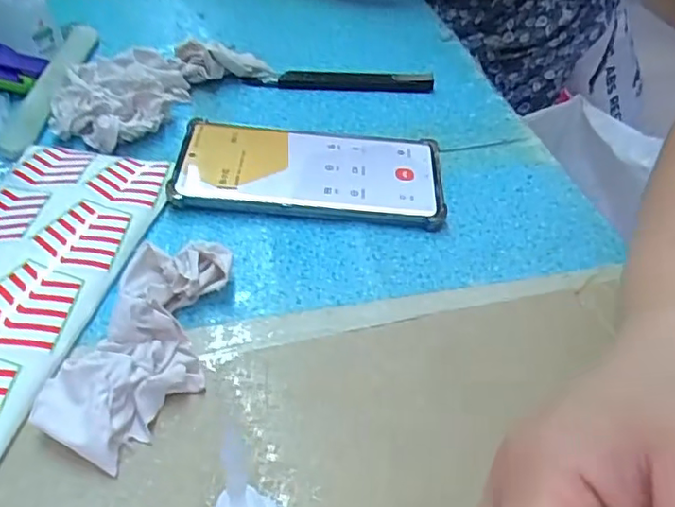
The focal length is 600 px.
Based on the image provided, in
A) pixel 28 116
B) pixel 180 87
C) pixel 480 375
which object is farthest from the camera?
pixel 180 87

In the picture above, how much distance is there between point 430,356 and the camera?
0.301 meters

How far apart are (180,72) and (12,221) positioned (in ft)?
0.601

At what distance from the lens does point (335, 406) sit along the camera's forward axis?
0.911ft

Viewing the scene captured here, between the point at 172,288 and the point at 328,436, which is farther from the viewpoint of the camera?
the point at 172,288

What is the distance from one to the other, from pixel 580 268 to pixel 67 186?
0.303m

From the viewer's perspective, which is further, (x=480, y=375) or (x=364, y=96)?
(x=364, y=96)

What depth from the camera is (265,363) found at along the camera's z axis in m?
0.288

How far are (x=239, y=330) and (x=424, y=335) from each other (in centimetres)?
9.4

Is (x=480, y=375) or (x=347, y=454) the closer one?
(x=347, y=454)

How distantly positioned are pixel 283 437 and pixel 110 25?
0.441 metres

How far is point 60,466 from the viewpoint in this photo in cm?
24.8

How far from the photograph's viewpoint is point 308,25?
55.6 centimetres

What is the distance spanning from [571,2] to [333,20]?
0.302m

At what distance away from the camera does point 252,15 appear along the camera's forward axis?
571 mm

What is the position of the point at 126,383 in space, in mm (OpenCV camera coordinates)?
(-91, 56, 258)

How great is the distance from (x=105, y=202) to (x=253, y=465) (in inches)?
7.11

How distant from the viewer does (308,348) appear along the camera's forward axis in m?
0.298

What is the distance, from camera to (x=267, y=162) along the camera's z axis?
1.269 feet

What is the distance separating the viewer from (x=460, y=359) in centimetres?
30.0

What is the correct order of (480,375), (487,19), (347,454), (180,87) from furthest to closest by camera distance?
(487,19), (180,87), (480,375), (347,454)

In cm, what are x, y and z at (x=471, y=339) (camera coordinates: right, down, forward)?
(6.9, 4.4, 31.0)

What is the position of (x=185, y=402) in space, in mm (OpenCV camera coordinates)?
(-69, 67, 272)
